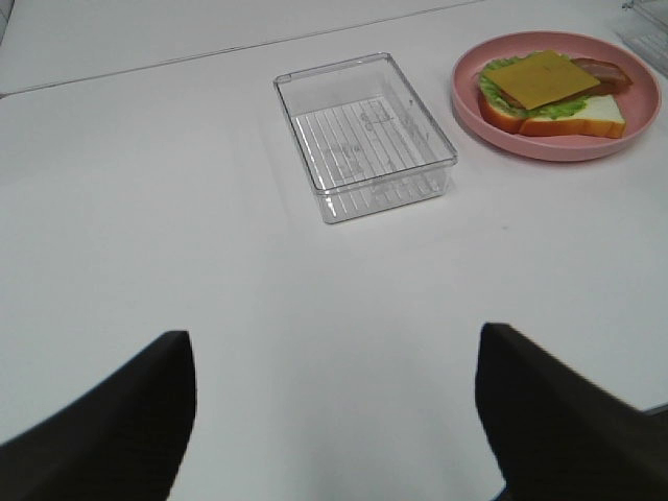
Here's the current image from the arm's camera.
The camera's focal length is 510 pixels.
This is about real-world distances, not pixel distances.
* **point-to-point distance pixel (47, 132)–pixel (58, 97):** 0.07 m
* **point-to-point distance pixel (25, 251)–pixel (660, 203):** 0.58 m
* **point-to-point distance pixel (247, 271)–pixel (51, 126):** 0.33 m
